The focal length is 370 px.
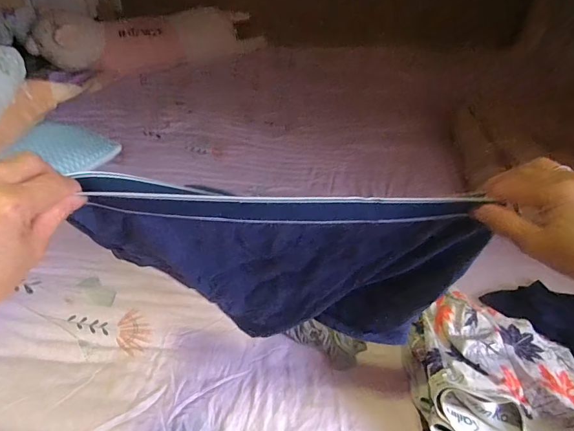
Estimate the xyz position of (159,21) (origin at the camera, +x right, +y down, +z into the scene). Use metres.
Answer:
(-0.538, -0.821, 1.550)

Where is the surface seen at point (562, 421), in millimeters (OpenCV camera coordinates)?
(338, 252, 459)

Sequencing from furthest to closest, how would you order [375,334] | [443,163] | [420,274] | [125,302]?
[443,163] > [125,302] > [375,334] > [420,274]

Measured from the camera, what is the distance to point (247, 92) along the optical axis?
1378mm

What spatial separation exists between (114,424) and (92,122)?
975 mm

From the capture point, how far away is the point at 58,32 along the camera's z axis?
1315mm

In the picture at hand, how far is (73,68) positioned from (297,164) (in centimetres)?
97.6

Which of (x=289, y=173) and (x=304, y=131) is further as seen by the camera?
(x=304, y=131)

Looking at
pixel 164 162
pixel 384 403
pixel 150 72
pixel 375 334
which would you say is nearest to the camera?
pixel 375 334

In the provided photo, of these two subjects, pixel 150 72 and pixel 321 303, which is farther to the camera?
pixel 150 72

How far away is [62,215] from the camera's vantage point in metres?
0.272

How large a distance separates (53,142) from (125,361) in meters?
0.537

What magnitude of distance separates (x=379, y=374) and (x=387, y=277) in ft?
0.853

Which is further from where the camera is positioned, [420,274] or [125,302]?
[125,302]

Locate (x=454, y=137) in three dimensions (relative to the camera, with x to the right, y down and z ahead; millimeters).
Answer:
(517, -242, 1144)

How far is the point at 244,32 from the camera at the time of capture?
1673 millimetres

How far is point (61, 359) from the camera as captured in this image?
0.549m

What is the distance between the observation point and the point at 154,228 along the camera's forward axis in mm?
329

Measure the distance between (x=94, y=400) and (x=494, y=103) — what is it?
118.6 cm

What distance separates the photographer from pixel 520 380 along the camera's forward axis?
0.508 metres

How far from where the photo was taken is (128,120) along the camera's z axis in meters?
1.212

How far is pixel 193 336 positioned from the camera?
0.612 m

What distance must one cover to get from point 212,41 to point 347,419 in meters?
1.573
